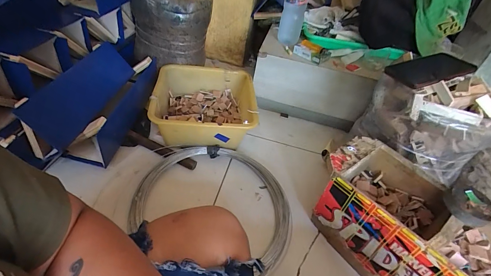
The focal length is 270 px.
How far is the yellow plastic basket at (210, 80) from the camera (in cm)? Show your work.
Edges: (147, 109), (257, 109)
Real size ≈ 31.3 cm
Apparent size = 257 - 147 = 110 px
Distance from the camera = focal length · real size / apparent size = 270 · 31.3 / 110 = 76.8 cm
